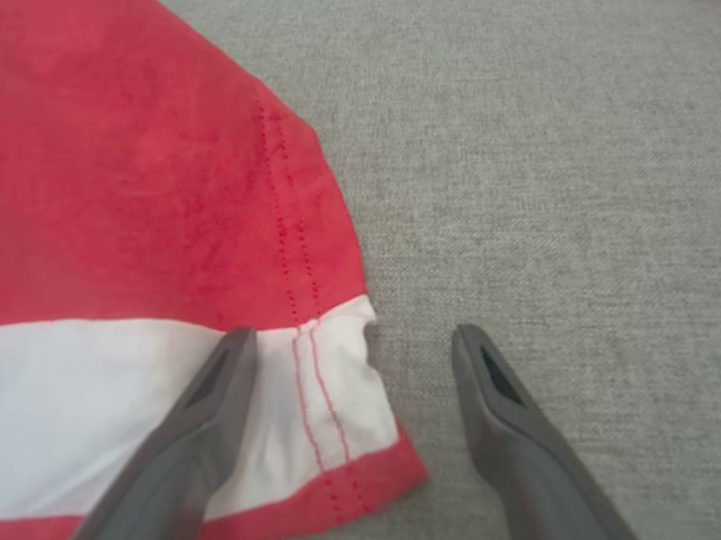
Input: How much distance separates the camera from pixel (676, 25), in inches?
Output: 6.9 in
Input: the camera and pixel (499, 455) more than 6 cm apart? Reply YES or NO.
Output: YES
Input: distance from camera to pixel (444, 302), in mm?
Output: 110 mm
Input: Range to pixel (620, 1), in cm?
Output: 19.1 cm
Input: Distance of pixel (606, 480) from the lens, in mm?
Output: 82 mm
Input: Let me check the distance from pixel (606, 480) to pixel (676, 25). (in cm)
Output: 16.7 cm
